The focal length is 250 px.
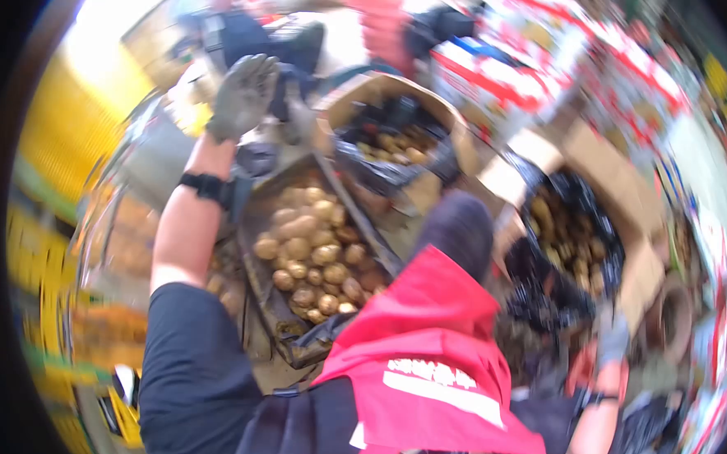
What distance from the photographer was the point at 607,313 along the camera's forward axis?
291 mm

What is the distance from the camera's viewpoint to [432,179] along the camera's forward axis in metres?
0.725

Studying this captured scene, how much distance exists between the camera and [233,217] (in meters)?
0.333

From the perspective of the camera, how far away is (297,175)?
1.020 m

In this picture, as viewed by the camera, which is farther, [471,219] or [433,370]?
[471,219]

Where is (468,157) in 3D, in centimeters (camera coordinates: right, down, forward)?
(33.6, -23.1, 75.2)

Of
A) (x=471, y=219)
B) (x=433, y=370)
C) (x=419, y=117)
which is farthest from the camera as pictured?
(x=419, y=117)

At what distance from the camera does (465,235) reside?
1.336 feet

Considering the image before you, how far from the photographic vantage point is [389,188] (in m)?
0.749

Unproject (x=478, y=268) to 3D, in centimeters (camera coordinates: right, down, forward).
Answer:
(20.5, 7.5, 41.4)

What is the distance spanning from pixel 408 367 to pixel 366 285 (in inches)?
18.90

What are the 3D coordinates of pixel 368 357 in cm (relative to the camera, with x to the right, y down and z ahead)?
(0.3, 21.9, 38.4)

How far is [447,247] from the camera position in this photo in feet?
1.367

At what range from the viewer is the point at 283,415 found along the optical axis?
0.546ft

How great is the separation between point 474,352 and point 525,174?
21.01 inches

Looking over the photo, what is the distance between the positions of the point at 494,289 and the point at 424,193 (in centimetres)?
42.4

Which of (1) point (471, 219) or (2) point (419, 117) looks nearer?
(1) point (471, 219)

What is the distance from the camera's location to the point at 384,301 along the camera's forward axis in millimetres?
465

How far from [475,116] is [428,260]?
2.837ft

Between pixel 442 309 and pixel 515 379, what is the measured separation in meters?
0.546

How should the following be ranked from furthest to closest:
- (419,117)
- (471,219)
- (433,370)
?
(419,117) > (471,219) > (433,370)

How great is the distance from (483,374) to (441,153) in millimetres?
640

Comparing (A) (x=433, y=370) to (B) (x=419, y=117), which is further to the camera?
(B) (x=419, y=117)
